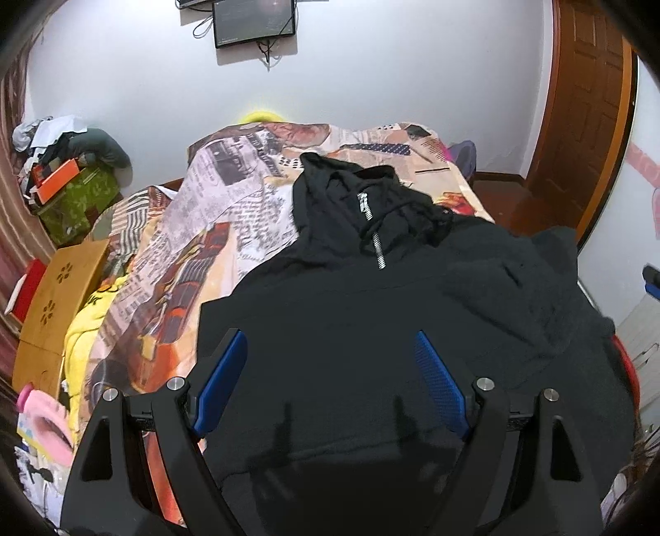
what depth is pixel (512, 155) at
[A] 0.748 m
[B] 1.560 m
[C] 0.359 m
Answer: [B]
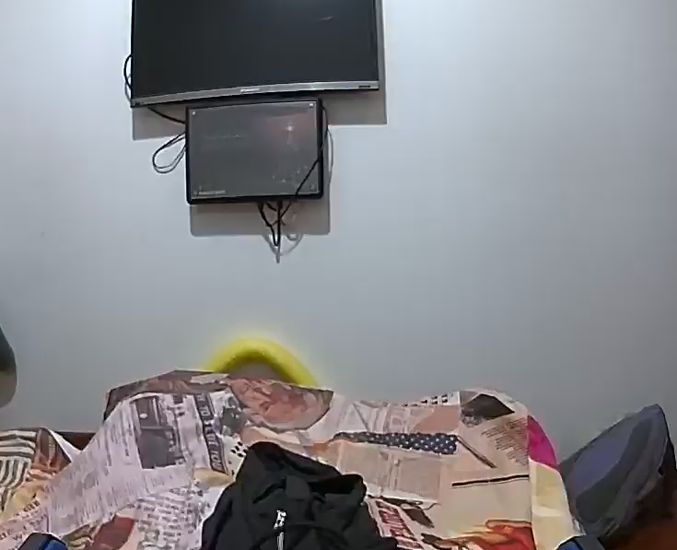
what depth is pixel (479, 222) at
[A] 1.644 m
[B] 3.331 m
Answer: [A]
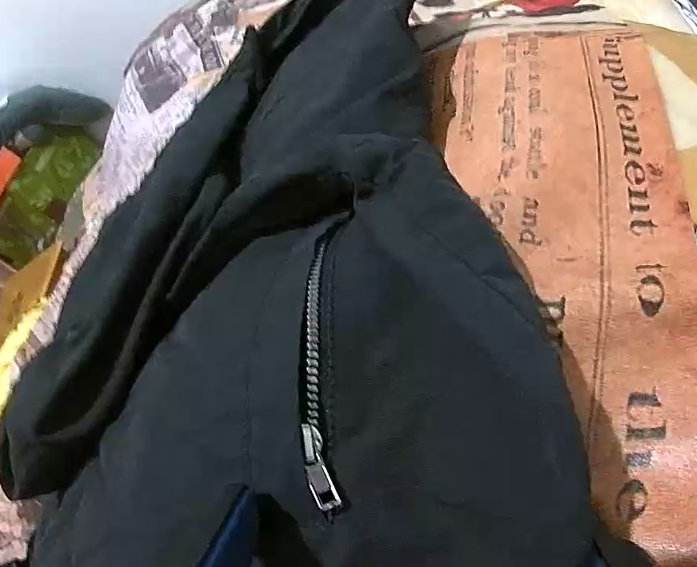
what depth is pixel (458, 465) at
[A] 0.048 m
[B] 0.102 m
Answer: [B]
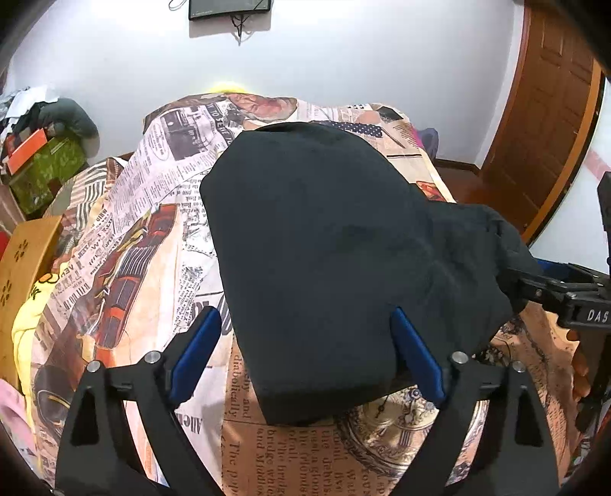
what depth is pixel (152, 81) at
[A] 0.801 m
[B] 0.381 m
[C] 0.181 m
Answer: [A]
